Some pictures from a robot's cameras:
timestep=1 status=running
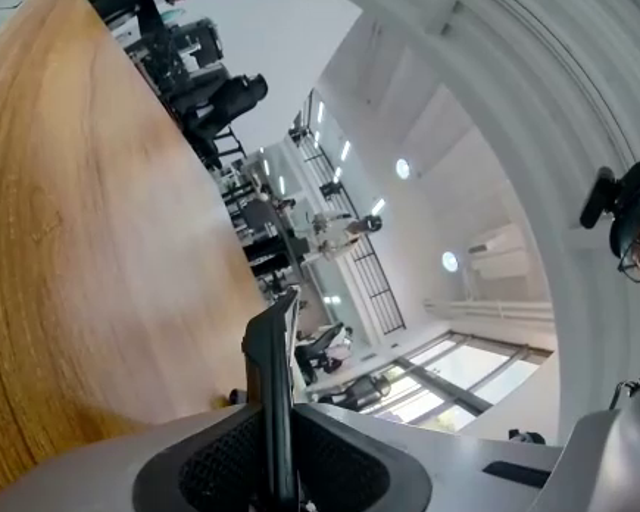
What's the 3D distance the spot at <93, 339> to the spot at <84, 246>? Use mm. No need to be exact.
66
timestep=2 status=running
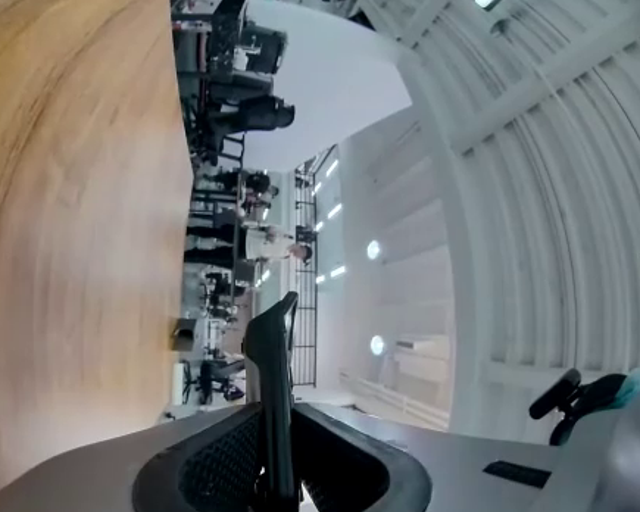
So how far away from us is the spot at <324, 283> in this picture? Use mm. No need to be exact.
6619
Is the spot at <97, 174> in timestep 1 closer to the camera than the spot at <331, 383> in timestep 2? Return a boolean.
True
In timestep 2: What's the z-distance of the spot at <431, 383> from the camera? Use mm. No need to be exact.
4395
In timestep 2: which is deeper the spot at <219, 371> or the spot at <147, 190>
spot at <219, 371>
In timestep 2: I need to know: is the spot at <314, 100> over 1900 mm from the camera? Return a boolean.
True
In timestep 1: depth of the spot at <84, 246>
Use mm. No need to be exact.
99
